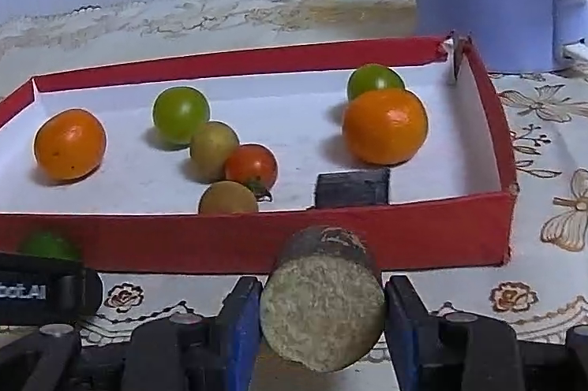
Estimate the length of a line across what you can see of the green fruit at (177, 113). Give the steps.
True size ≈ 3.4 cm
Edges: (160, 135), (197, 90)
Size in pixels = sqrt((197 - 160)^2 + (135 - 90)^2) = 58 px
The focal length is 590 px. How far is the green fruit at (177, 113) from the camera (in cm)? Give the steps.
Distance from the camera = focal length * true size / size in pixels = 590 * 3.4 / 58 = 34.6 cm
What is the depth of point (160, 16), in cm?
65.8
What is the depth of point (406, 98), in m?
0.30
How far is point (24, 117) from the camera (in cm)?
39.5
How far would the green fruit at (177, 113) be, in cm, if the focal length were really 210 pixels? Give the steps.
Distance from the camera = focal length * true size / size in pixels = 210 * 3.4 / 58 = 12.3 cm
